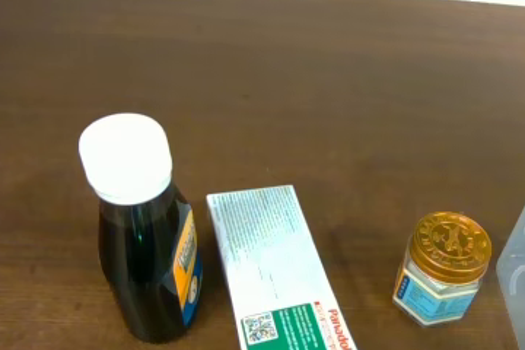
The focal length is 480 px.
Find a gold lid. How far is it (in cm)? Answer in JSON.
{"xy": [444, 267], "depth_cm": 22.5}
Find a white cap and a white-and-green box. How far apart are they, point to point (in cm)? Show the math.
White cap: pixel (127, 158), depth ≈ 17.0 cm
White-and-green box: pixel (283, 301), depth ≈ 22.6 cm
Difference across the image ≈ 7.9 cm
Depth difference = 22.6 - 17.0 = 5.6 cm
Distance = √(difference across the image² + depth difference²) = √(7.9² + 5.6²) = 9.7 cm
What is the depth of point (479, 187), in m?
0.341
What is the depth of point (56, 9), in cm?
45.9
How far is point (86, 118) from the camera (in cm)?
35.0
